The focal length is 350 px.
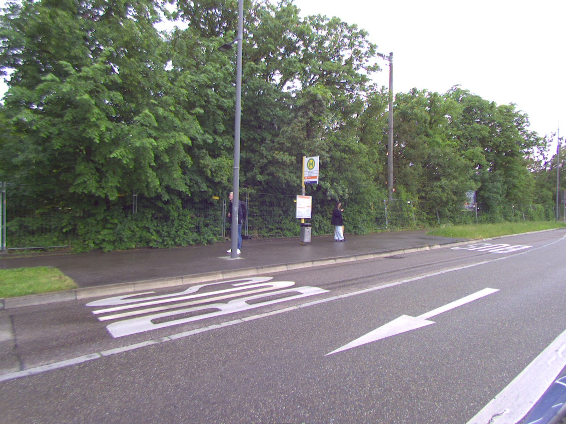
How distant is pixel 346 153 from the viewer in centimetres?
1712

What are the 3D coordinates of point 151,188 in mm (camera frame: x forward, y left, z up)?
(10584, 3960, 687)

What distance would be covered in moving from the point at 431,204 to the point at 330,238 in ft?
43.3

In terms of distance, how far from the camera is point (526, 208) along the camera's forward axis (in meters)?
39.9

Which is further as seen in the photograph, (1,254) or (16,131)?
(16,131)

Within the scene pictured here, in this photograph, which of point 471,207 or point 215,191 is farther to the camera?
point 471,207

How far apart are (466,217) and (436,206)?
447 centimetres

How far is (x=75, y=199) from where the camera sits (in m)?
11.0

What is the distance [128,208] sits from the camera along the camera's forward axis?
13658 mm

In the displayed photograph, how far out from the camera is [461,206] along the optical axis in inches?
1113

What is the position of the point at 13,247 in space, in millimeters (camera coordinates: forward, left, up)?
(10183, 7759, -974)

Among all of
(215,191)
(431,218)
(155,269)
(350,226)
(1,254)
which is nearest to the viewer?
(155,269)

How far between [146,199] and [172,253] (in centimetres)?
298

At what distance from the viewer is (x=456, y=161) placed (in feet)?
90.2

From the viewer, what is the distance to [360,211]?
20106 millimetres

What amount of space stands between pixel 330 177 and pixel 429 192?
12.5m

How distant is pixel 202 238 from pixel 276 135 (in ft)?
21.2

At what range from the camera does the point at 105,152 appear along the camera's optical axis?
974 centimetres

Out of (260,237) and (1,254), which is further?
(260,237)

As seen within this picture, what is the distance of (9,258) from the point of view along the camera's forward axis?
951 centimetres

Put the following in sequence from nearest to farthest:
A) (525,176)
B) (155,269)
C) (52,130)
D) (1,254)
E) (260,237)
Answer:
(155,269) → (52,130) → (1,254) → (260,237) → (525,176)

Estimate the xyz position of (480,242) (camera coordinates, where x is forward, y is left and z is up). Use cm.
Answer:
(1714, -966, -146)

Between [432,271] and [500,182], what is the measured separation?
92.3 ft
